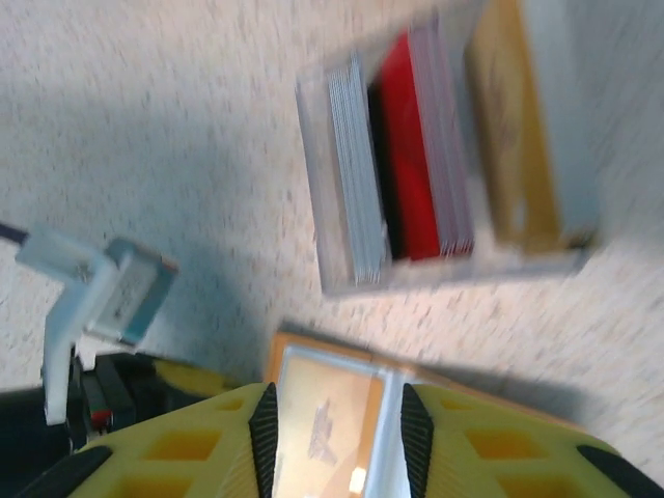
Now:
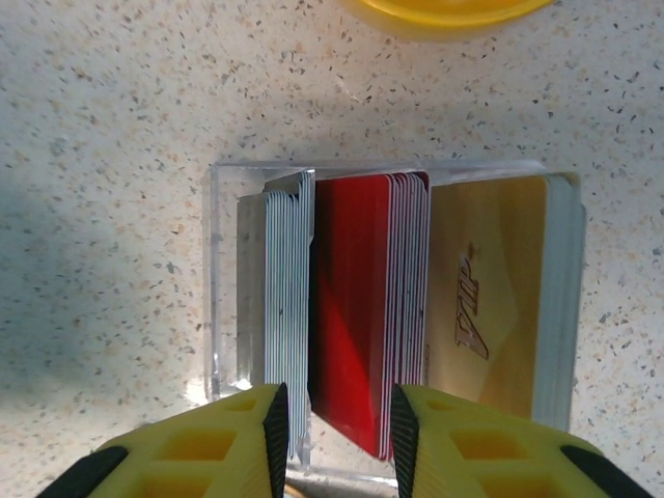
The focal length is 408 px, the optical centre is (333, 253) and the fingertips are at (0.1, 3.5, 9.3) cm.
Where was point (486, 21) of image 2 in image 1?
out of view
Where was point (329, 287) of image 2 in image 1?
[391, 144]
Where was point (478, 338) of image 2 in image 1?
[510, 127]
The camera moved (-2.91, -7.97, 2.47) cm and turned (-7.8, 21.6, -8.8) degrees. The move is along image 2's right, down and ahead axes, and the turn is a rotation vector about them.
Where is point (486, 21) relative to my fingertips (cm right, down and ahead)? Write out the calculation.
In image 1: out of view, so can't triangulate
Estimated depth ≈ 11.4 cm
Right of the camera = (x - centre x) × depth / focal length = (486 - 333) × 11.4 / 408 = 4.3 cm
Down from the camera = (y - centre y) × depth / focal length = (21 - 253) × 11.4 / 408 = -6.5 cm
From the fingertips = (right, down, depth) - fingertips = (4.3, -6.5, 11.4) - (0.1, 3.5, 9.3) = (4.2, -10.0, 2.1) cm
Is that point where the fingertips would close? no
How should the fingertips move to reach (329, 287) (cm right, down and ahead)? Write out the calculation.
In image 1: (391, 144)
Lens distortion: small
With the camera's turn undone = (391, 144) rotated by (7.8, -21.6, 8.8) degrees = (256, 79)
Shift in y = 79 - 287 = -208 px
Pixels from centre = 79 - 253 = -174 px
Depth = (focal length × move down - pixels from centre × move ahead) / shift = (408 × (-7.97) - (-174) × 2.47) / (-208) = (-3251.76 - (-429.78)) / (-208) = -2821.98 / (-208) = 13.6 cm
Right of the camera = (x - centre x) × depth / focal length = (329 - 333) × 13.6 / 408 = -0.1 cm
Down from the camera = (y - centre y) × depth / focal length = (287 - 253) × 13.6 / 408 = 1.1 cm
From the fingertips = (right, down, depth) - fingertips = (-0.1, 1.1, 13.6) - (0.1, 3.5, 9.3) = (-0.2, -2.4, 4.3) cm
Is that point where the fingertips would close? no
